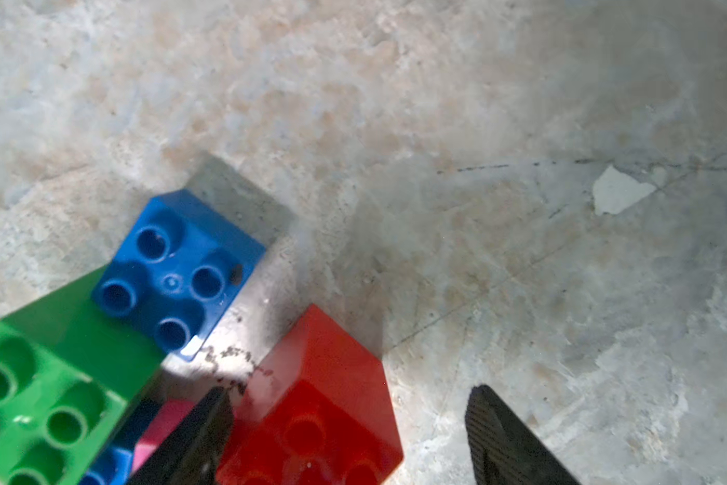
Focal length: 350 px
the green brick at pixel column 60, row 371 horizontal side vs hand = Left.
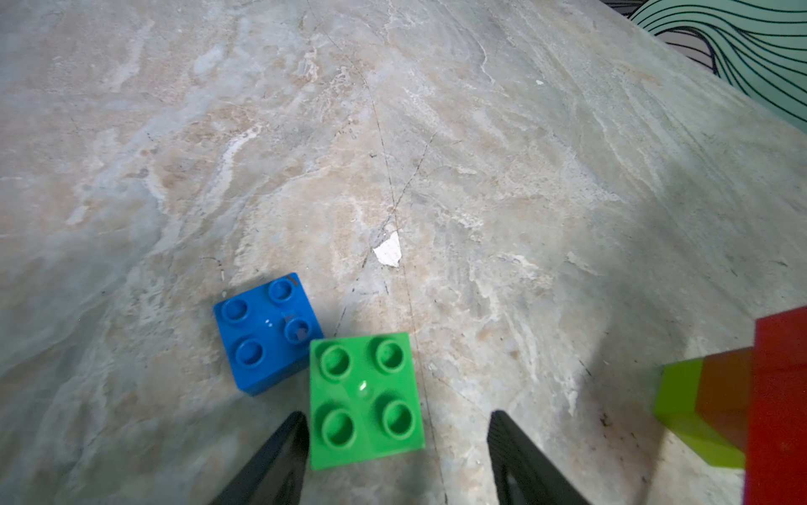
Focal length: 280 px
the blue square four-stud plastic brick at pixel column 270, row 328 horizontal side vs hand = Left.
